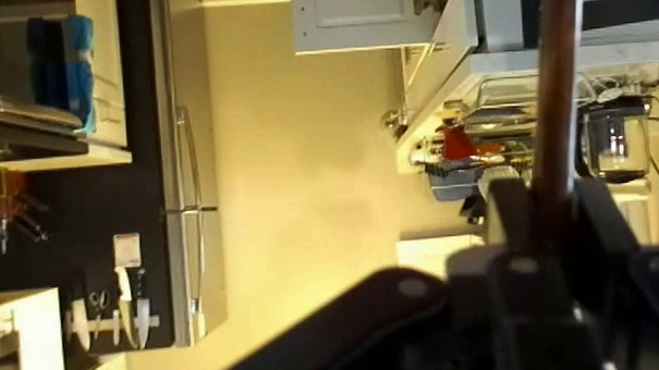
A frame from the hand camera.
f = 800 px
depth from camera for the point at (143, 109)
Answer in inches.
approx. 139.6 inches
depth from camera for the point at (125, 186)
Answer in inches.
approx. 139.3 inches
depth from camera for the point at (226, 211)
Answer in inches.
approx. 168.1 inches
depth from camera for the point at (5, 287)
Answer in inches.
approx. 140.9 inches
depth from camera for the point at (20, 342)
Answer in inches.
approx. 123.2 inches
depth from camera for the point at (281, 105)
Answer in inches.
approx. 168.1 inches
